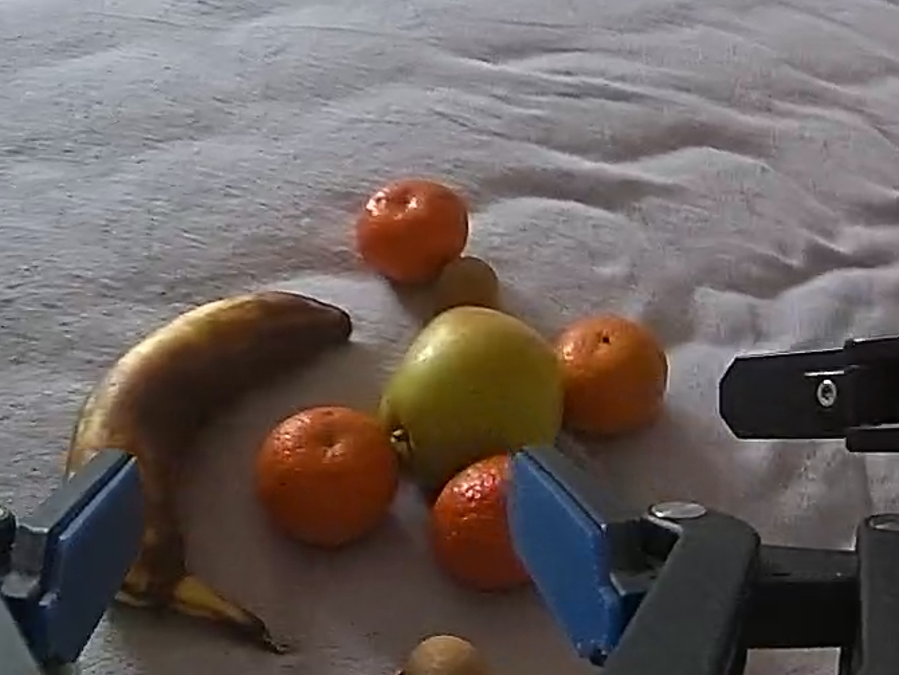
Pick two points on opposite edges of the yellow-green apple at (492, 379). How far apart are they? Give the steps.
Physical size ≈ 6.4 cm
Endpoints: (385, 420), (555, 355)
Size in the image = √((555 - 385)² + (420 - 355)²) = 182 px
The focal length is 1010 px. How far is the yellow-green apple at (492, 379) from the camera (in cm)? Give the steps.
Distance = focal length × physical size / size in the image = 1010 × 6.4 / 182 = 35.5 cm
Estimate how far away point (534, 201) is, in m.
0.483
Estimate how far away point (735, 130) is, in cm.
55.5
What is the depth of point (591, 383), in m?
0.354
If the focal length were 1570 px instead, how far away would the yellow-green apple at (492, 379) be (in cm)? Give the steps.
Distance = focal length × physical size / size in the image = 1570 × 6.4 / 182 = 55.2 cm
